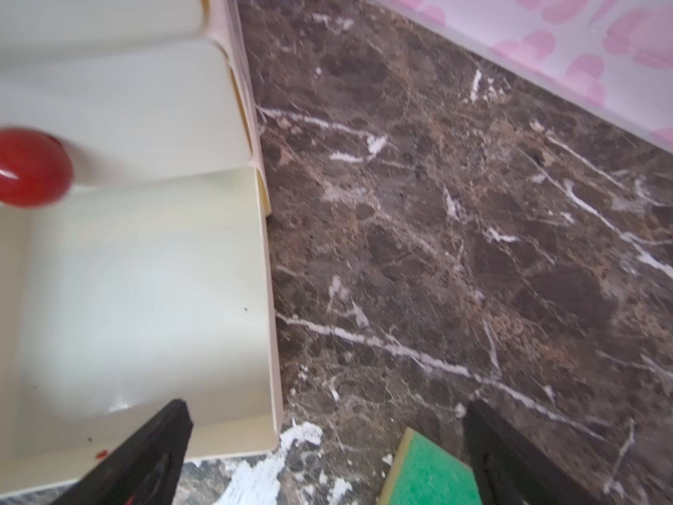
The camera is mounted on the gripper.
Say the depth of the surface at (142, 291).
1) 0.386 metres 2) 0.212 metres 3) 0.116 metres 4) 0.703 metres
2
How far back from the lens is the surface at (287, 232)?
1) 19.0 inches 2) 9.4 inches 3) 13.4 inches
2
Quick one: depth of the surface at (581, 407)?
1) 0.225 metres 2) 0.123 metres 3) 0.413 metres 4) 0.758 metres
1
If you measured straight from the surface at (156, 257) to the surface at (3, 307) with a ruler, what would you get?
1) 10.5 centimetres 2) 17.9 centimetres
1
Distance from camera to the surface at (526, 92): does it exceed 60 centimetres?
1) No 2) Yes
1
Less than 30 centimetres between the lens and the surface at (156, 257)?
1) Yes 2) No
1
